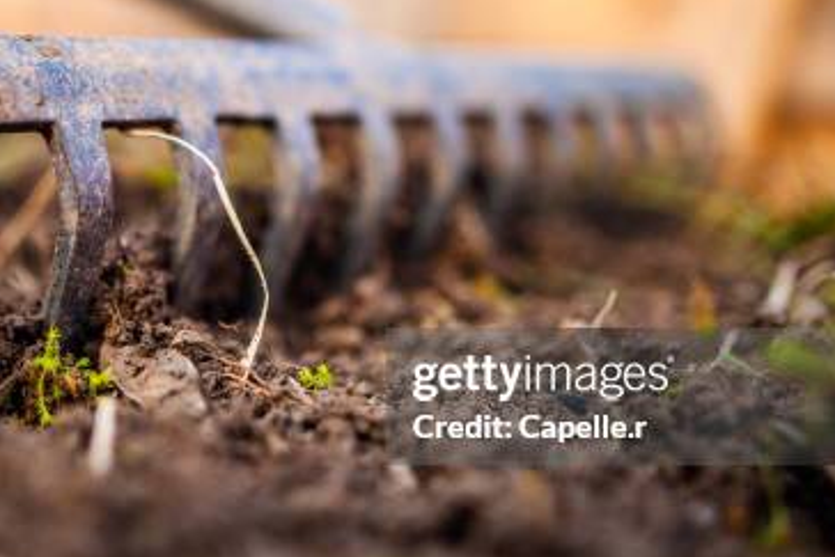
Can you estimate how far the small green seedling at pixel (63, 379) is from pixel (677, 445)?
Approx. 4.7 in
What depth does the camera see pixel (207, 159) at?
Approx. 9.4 in
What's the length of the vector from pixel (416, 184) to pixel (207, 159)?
Approx. 4.2 in
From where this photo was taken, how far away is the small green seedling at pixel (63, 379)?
Approx. 8.6 in
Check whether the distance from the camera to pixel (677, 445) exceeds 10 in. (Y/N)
N
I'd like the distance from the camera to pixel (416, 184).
Approx. 12.9 in
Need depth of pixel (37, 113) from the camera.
Approx. 8.7 in
